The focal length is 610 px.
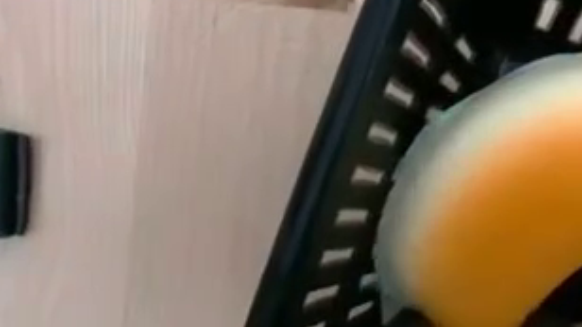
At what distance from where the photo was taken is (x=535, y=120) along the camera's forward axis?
0.08 metres

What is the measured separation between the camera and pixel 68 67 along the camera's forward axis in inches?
6.27

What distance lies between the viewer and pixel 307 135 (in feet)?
0.46

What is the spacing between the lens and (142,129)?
154 mm

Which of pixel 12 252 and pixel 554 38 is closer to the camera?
pixel 554 38

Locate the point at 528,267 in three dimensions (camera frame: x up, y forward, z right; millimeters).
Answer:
(-16, 87, 36)

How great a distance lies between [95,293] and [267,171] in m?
0.05

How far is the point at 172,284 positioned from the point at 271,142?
0.136ft

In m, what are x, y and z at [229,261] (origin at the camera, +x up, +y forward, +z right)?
(-0.023, 0.147, -0.014)

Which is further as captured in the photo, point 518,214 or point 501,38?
point 501,38

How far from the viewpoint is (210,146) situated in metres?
0.15

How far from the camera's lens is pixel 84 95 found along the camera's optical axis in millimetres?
158

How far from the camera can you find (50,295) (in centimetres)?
16.1

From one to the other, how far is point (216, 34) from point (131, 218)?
0.05 metres

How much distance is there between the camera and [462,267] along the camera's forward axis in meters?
0.09

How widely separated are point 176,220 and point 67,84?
4.1cm

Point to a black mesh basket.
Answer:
(369,182)

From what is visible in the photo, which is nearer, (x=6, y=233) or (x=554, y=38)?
(x=554, y=38)
